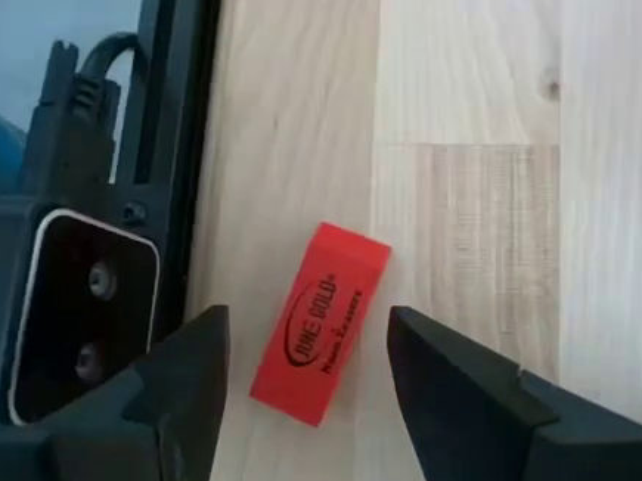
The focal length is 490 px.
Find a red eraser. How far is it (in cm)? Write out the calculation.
Location: (323, 326)
Opposite edges: (283, 411), (357, 233)
Span in pixels = sqrt((357 - 283)^2 + (411 - 233)^2) = 193 px
Physical span ≈ 5.0 cm
Distance from the camera = focal length * physical span / span in pixels = 490 * 5.0 / 193 = 12.7 cm
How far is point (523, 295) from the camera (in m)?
0.118
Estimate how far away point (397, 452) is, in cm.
11.9
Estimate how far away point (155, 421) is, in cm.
6.2
